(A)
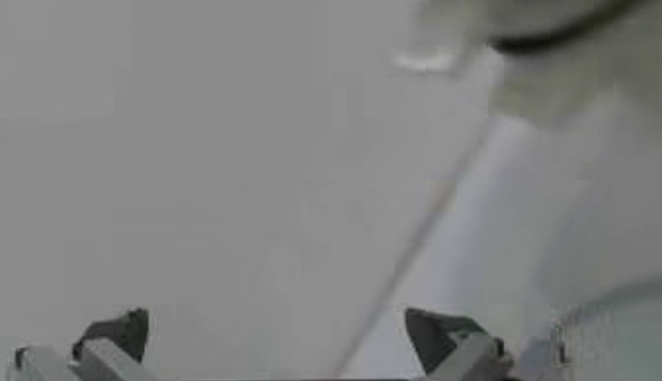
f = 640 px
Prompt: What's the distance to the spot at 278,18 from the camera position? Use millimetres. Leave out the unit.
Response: 640

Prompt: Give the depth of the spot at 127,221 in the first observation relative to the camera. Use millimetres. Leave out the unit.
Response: 673

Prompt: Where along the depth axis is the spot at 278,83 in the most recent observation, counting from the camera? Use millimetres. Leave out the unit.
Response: 656

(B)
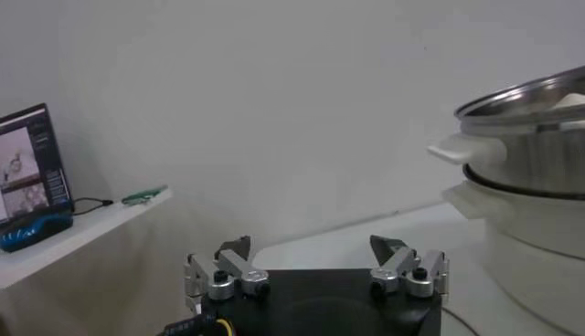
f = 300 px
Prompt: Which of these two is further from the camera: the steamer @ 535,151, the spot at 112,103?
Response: spot at 112,103

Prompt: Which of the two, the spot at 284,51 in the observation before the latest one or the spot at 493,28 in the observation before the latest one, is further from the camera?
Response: spot at 284,51 in the observation before the latest one

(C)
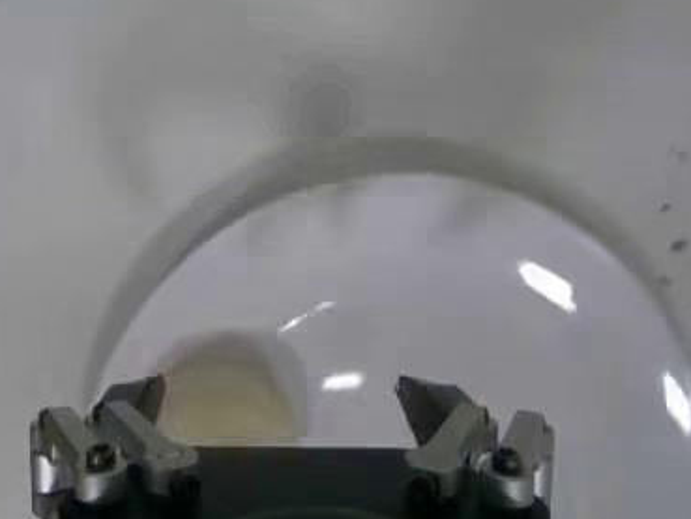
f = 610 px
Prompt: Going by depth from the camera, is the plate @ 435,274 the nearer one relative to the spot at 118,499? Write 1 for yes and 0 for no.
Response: 0

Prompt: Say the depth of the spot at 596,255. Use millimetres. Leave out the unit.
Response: 328

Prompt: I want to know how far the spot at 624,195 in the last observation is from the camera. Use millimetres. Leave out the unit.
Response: 358

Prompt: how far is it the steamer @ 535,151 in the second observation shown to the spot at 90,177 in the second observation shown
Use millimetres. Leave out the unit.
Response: 915

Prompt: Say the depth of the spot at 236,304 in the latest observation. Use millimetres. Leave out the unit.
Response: 306

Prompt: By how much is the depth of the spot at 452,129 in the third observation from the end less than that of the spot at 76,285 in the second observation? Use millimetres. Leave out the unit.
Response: 170

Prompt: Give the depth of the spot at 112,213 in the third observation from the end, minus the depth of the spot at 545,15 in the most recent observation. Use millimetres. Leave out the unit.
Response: 322

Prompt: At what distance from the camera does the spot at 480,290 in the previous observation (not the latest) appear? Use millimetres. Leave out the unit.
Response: 371

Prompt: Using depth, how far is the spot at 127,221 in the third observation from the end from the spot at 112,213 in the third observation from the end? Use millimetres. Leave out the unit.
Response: 19

